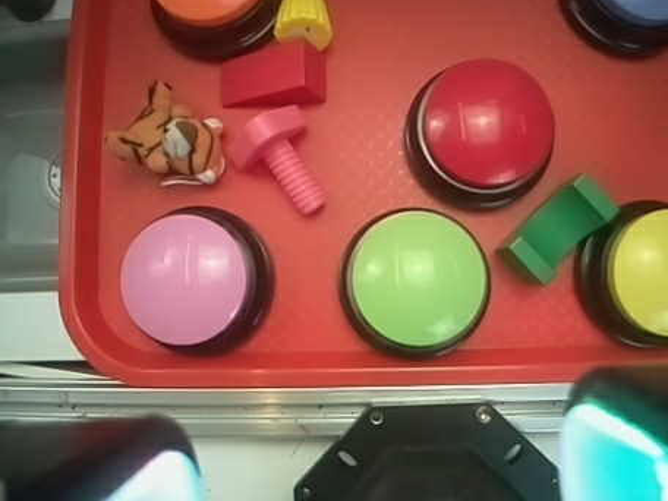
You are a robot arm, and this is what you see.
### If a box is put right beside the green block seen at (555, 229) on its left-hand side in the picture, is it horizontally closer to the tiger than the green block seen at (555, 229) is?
Yes.

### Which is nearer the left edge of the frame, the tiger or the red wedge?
The tiger.

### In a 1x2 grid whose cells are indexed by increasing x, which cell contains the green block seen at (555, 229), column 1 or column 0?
Column 1.

